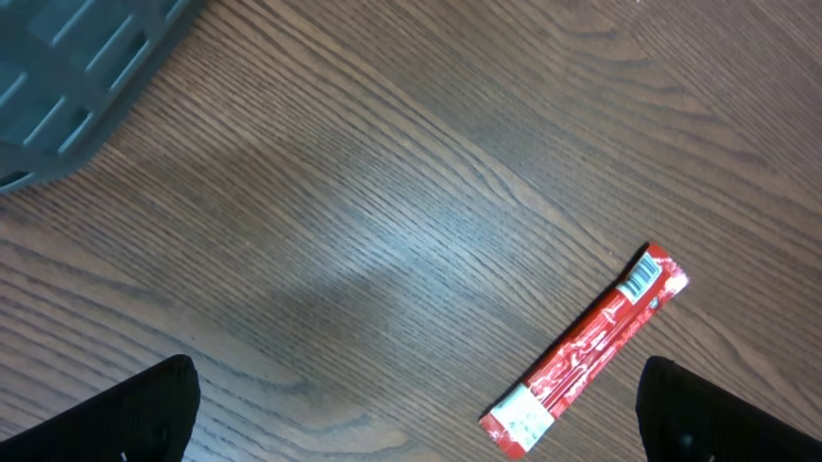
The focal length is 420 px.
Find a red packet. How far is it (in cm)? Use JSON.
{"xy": [520, 417], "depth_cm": 23.7}
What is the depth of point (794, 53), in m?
0.304
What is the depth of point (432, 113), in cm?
23.8
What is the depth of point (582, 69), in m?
0.262
